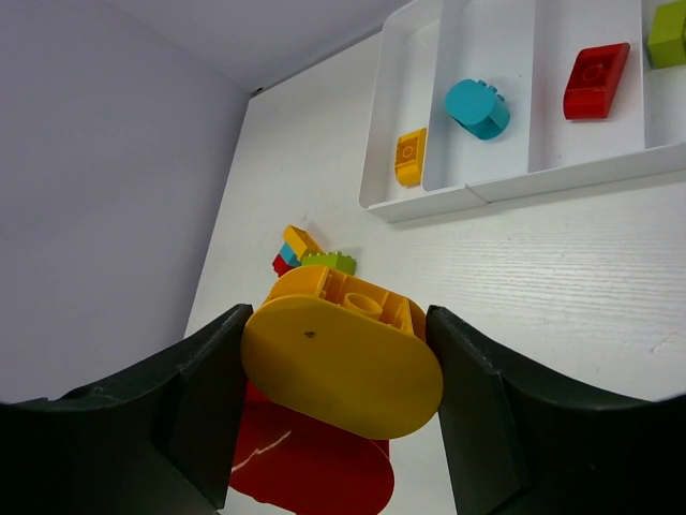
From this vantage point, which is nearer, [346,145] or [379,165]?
[379,165]

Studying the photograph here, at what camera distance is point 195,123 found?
83.3 cm

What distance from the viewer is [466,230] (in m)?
0.407

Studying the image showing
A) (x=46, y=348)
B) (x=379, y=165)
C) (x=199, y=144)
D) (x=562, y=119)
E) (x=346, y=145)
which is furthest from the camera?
(x=199, y=144)

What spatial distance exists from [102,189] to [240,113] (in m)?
0.329

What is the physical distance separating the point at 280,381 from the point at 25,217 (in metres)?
0.707

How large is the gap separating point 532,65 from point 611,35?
0.207ft

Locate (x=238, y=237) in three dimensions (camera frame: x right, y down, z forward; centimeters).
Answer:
(-17.5, -3.1, 73.6)

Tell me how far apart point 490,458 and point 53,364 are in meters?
0.773

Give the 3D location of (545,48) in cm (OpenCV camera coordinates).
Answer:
(19.4, -19.5, 39.4)

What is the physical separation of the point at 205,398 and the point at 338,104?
0.593 m

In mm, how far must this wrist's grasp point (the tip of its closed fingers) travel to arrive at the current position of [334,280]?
15

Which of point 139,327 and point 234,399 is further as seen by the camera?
point 139,327

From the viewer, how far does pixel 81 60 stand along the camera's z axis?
0.698m

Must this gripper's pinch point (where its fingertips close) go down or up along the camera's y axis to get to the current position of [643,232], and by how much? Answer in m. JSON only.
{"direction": "up", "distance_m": 0.038}

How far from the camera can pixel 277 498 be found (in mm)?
143

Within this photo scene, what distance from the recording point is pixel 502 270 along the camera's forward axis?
1.207ft

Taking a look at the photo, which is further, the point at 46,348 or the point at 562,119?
the point at 46,348

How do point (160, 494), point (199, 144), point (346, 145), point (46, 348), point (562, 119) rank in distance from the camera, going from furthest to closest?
point (199, 144)
point (46, 348)
point (346, 145)
point (562, 119)
point (160, 494)

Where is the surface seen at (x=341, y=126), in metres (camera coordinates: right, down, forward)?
(0.003, -0.187, 0.610)

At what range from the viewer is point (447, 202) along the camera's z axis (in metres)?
0.405

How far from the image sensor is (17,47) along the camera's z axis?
0.641 metres

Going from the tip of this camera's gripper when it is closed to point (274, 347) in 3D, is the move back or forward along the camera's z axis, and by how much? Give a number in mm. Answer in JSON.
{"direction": "back", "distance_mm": 27}

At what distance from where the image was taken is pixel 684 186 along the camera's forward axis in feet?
0.949

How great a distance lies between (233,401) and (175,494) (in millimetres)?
39

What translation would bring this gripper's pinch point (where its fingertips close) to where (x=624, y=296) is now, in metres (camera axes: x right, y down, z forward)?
(0.202, 0.008, 0.147)

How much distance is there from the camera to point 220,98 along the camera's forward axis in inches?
34.25
